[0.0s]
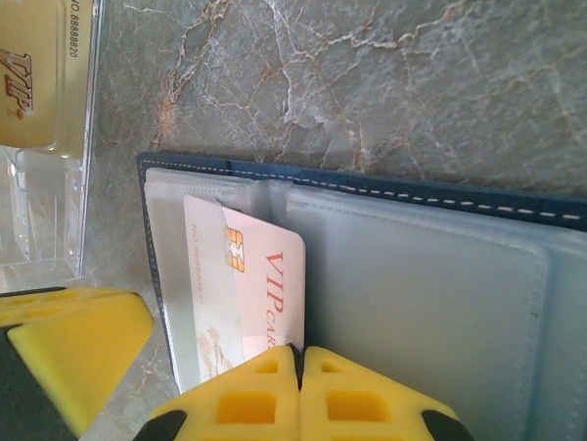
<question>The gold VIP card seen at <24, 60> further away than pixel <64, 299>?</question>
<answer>Yep</answer>
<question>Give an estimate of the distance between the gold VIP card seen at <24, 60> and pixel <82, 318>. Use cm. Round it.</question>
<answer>That's roughly 12 cm.</answer>
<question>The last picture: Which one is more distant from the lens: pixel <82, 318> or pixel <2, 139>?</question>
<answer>Pixel <2, 139> is deeper.</answer>
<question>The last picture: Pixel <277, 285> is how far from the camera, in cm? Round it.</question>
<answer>I'd say 9 cm.</answer>
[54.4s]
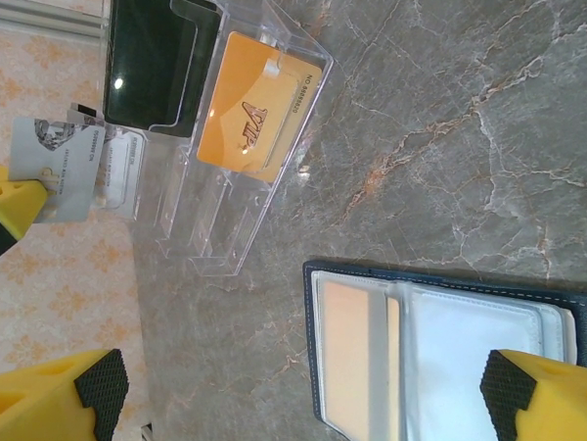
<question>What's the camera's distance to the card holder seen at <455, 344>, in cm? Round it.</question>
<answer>That's 16 cm.</answer>
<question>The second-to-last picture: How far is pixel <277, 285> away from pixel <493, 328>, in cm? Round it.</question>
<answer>About 5 cm apart.</answer>
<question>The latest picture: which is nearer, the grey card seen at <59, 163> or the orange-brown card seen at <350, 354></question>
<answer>Should be the orange-brown card.</answer>
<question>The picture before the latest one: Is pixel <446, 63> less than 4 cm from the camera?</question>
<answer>Nope</answer>
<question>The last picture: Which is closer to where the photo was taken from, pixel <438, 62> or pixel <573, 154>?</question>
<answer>Pixel <573, 154> is nearer the lens.</answer>
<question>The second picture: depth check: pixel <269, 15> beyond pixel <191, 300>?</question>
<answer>Nope</answer>
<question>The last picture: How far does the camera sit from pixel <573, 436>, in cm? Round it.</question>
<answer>Roughly 6 cm from the viewpoint.</answer>
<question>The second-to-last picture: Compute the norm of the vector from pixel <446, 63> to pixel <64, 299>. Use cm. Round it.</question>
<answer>Roughly 13 cm.</answer>
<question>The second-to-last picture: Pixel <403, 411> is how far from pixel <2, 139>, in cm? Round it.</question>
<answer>About 20 cm.</answer>
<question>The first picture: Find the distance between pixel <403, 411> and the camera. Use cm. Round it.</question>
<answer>It's about 6 cm away.</answer>
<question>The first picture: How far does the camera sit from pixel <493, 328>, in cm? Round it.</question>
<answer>The depth is 6 cm.</answer>
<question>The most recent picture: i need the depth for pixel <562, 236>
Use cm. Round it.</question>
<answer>The camera is 13 cm from pixel <562, 236>.</answer>
